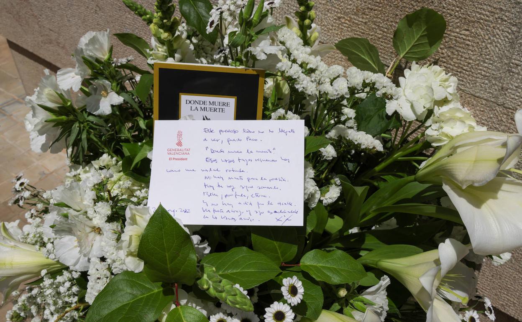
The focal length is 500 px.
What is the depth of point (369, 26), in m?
0.766
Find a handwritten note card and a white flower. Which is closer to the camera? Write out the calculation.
Handwritten note card: at (229, 172), depth: about 55.4 cm
White flower: at (435, 278), depth: about 49.2 cm
Depths: 49.2 < 55.4
Closer to the camera: white flower
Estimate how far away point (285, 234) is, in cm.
57.5
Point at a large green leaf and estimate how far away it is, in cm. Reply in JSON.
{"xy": [422, 210], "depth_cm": 55.2}
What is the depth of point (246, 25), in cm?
56.8
